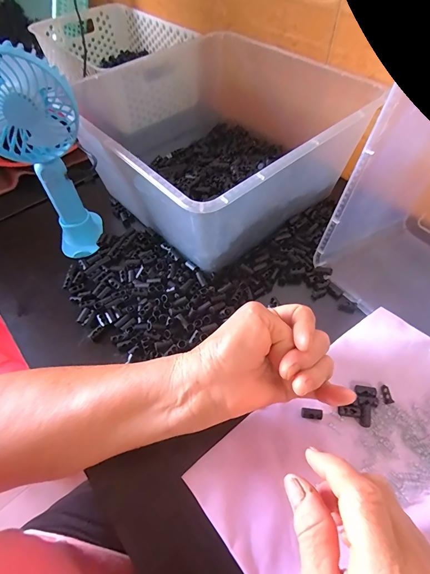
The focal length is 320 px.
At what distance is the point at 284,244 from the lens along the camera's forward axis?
1.330ft

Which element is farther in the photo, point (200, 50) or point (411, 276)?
point (200, 50)

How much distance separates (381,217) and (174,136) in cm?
39.7

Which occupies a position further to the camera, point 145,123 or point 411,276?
point 145,123

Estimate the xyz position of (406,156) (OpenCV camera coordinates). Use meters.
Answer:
(0.190, -0.129, 0.322)

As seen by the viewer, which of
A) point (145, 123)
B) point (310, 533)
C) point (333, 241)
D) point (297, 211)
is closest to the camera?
point (310, 533)

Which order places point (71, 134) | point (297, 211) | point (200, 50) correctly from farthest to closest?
point (200, 50) > point (297, 211) > point (71, 134)

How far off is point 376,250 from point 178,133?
411 mm

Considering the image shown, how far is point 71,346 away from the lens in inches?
13.80

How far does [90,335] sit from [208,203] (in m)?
0.20

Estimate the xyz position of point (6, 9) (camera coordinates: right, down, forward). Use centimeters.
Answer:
(-58.2, -77.6, 90.6)

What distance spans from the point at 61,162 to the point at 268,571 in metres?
0.42

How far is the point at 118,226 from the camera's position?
0.45 metres

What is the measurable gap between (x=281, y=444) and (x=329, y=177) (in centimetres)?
32.4

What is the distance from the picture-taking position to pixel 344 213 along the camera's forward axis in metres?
0.35

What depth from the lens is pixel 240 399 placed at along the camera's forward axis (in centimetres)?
24.0

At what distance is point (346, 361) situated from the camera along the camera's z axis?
1.051 ft

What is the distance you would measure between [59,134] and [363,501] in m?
0.40

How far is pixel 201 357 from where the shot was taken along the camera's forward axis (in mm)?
246

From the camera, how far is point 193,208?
0.27m

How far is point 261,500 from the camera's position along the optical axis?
26.1cm

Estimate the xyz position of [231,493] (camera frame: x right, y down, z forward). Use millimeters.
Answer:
(13, 168, 265)

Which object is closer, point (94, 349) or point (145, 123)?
point (94, 349)
